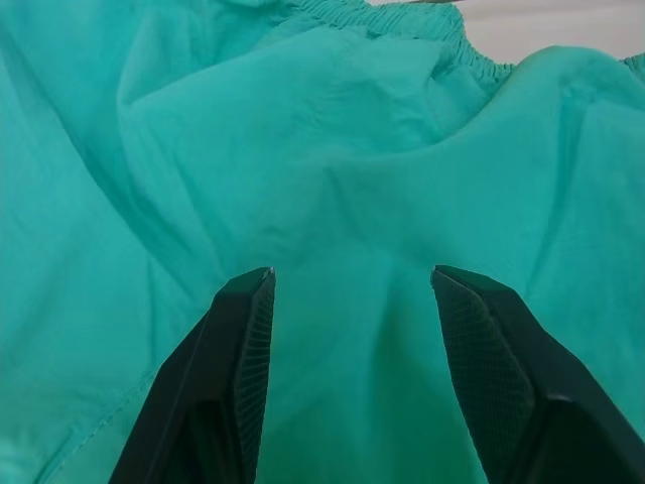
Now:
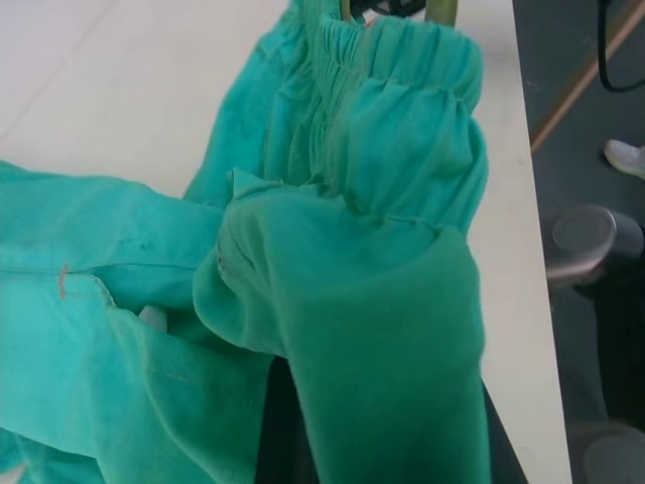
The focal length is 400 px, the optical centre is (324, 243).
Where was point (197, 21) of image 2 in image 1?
out of view
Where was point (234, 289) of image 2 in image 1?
moved
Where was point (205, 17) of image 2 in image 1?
out of view
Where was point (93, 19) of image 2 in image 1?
out of view
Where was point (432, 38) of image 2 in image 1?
moved
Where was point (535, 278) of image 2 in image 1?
out of view
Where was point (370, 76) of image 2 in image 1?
moved
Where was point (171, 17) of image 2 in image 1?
out of view
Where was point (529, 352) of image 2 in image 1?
out of view
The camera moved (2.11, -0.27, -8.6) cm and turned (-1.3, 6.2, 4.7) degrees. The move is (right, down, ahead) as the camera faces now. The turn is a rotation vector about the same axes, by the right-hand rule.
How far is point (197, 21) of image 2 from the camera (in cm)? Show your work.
In image 1: out of view, so can't triangulate
Estimated depth ~ 34.1 cm
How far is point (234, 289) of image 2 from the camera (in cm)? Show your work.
In image 1: it moved, so can't triangulate
Estimated depth ~ 7.5 cm
